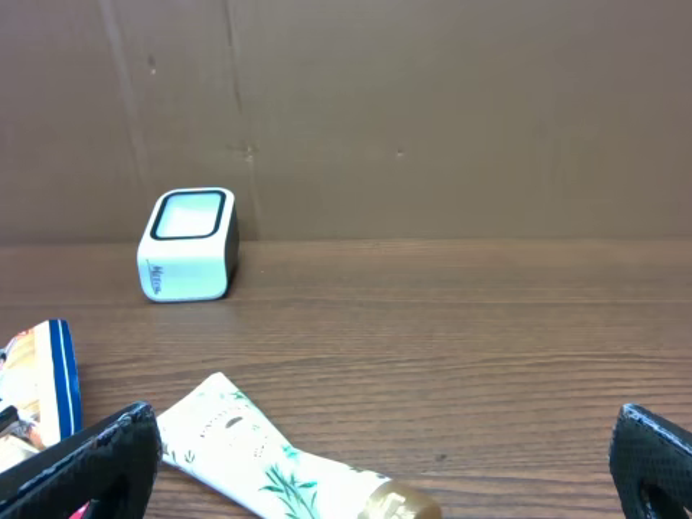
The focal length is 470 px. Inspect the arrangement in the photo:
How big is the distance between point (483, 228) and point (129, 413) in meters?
0.587

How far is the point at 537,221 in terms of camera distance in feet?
2.015

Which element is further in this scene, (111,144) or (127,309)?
(111,144)

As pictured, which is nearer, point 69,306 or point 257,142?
point 69,306

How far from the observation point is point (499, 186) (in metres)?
0.599

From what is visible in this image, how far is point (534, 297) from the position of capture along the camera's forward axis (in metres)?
0.482

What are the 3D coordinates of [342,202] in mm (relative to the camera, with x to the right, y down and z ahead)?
(-3, -76, 629)

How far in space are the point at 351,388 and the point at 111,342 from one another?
24.0 centimetres

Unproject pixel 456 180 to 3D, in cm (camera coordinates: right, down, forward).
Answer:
(14.5, -10.3, 60.1)

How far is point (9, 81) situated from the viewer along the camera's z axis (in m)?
0.601

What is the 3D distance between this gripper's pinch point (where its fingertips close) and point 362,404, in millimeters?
274

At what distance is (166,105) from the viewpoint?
0.595 m

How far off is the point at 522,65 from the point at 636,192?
0.753ft

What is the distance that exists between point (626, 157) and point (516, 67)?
186mm

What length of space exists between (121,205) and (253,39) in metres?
0.289

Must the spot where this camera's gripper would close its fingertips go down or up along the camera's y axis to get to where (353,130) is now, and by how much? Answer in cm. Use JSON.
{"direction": "up", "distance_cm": 19.6}

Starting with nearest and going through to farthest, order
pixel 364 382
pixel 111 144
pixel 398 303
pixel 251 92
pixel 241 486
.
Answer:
pixel 241 486
pixel 364 382
pixel 398 303
pixel 251 92
pixel 111 144

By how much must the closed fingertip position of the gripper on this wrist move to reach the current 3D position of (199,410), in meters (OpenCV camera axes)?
(-0.108, 0.070, 0.238)

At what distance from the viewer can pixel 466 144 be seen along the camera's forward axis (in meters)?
0.580

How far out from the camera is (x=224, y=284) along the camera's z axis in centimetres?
50.8

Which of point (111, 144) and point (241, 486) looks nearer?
point (241, 486)

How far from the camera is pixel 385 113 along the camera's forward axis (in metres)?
0.573

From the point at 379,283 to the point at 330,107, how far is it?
22.7cm

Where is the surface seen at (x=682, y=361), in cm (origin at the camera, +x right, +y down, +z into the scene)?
(28.6, 8.7, 37.4)

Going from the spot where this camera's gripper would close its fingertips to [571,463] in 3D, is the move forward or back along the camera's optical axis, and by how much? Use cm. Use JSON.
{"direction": "forward", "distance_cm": 19.9}

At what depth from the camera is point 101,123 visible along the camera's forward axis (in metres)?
0.612

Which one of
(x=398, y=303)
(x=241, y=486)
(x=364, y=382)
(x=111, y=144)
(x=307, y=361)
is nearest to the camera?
(x=241, y=486)
